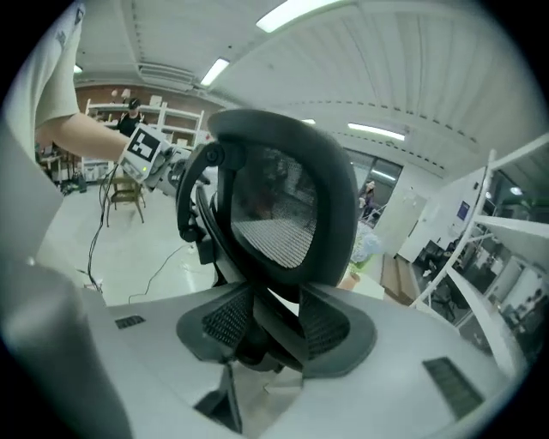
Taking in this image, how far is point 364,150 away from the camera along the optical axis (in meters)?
3.620

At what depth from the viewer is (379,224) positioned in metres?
3.073

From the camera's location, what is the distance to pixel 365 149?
3.582m

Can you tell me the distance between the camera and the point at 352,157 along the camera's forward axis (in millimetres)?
4051

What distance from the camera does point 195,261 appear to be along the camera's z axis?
1.300 m

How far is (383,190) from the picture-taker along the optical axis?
342.5 centimetres

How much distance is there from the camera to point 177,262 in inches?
46.91

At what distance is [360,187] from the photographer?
3.960m

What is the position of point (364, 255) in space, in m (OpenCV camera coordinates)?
(0.219, 0.089, 0.278)

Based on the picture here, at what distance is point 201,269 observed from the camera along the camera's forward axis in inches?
48.77
